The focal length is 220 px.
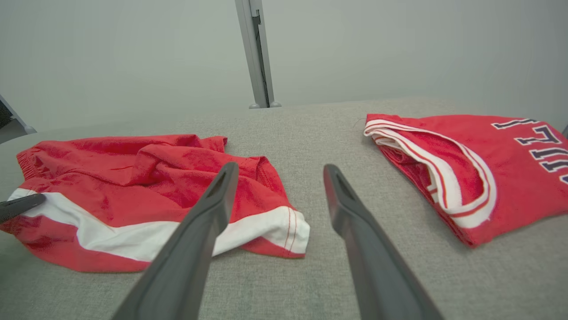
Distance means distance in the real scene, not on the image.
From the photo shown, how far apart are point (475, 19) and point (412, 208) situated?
0.62m

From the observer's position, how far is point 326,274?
6.48 inches

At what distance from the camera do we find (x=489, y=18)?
0.51 m

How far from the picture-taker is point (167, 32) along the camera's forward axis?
59.8 cm

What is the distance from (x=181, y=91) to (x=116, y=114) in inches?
11.53

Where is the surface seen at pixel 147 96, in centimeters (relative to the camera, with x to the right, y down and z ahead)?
(-45.7, -20.3, 72.4)

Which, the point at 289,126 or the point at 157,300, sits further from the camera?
the point at 289,126

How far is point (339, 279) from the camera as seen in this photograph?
16.1 cm

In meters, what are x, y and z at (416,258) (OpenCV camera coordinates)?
(0.105, 0.080, 0.166)

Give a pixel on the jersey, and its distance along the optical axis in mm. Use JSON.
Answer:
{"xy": [466, 168], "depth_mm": 203}

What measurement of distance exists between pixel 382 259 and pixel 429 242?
0.15 m

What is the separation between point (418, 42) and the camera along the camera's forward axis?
0.56 meters

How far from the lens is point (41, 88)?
73.5cm

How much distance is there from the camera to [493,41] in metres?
0.54

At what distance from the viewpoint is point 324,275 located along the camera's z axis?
0.539ft

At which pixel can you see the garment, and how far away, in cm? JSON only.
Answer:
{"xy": [132, 168], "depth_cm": 23.1}

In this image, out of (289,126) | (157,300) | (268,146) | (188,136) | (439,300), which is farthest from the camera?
(289,126)

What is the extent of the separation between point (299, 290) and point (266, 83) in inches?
24.10

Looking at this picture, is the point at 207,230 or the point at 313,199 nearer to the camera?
the point at 207,230
